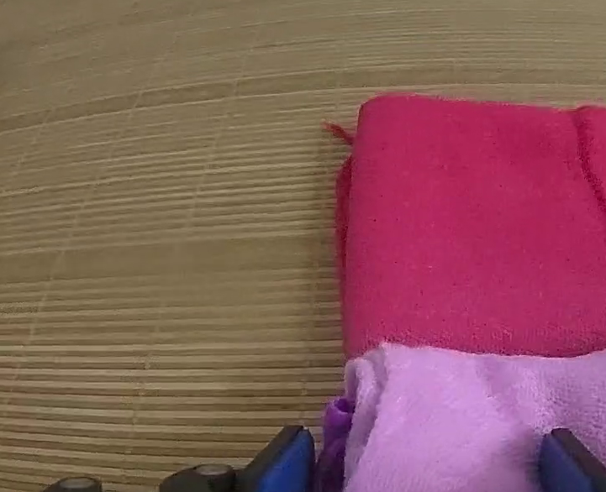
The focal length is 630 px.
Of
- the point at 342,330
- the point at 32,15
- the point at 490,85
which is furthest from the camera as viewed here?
the point at 32,15

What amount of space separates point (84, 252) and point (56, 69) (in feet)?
0.691

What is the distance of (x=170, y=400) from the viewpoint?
23.2cm

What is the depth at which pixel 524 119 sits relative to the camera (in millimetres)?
281

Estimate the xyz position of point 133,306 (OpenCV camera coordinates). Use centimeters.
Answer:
(-7.4, 2.5, 26.7)

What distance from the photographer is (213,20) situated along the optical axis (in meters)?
0.441

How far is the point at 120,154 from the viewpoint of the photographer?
1.128 ft

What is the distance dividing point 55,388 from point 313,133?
0.583 feet

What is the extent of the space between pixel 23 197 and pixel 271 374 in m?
0.196

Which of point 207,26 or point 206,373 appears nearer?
point 206,373

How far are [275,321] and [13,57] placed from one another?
374 mm

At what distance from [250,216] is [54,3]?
0.388 metres

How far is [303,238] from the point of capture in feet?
0.908

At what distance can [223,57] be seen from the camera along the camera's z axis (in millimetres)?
399

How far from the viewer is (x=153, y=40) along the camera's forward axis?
17.14 inches

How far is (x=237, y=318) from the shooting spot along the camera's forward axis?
9.99 inches

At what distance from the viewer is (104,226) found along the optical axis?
1.004 feet

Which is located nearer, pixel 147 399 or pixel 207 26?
pixel 147 399

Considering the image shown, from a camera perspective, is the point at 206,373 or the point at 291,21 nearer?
the point at 206,373

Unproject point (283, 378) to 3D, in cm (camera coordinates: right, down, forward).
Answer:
(-0.8, 4.9, 23.1)

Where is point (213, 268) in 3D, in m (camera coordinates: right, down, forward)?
(-0.039, 0.009, 0.274)

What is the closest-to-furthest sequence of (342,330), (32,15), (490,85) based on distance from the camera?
(342,330) < (490,85) < (32,15)

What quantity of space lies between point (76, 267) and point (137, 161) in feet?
0.244
